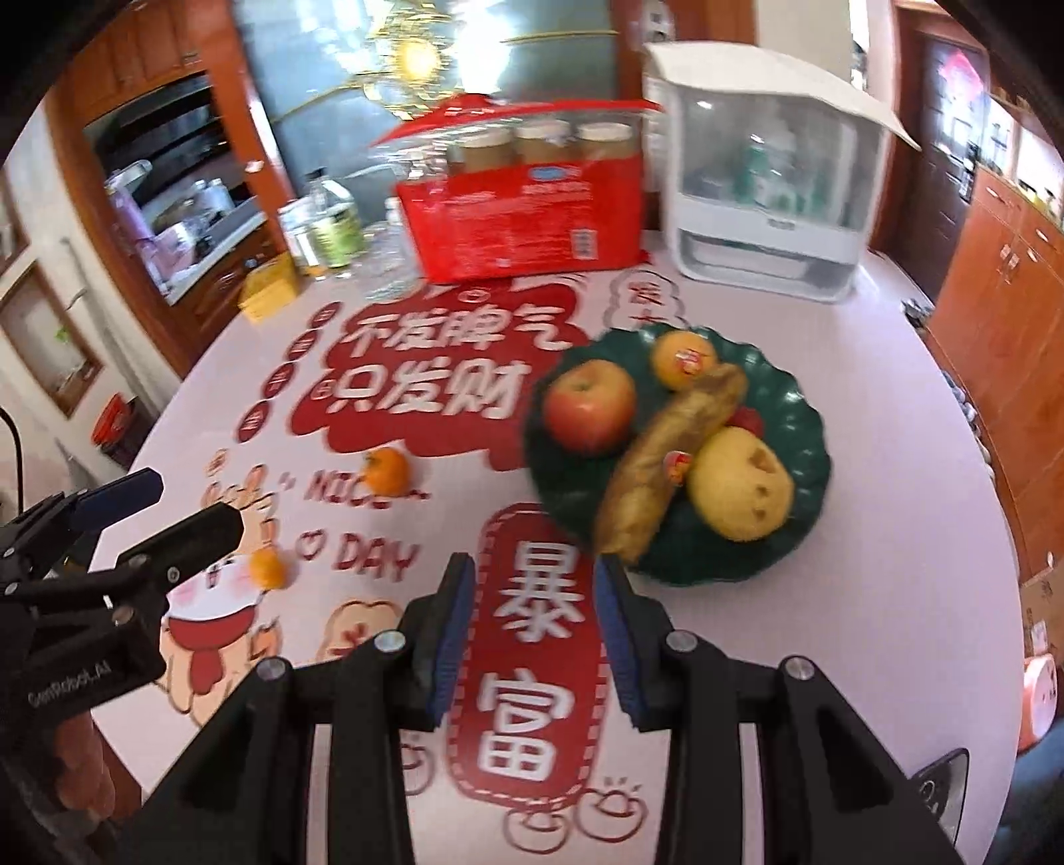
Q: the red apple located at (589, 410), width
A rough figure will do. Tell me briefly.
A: Maybe 3 inches.
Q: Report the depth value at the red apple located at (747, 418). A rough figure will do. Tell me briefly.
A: About 11 inches.
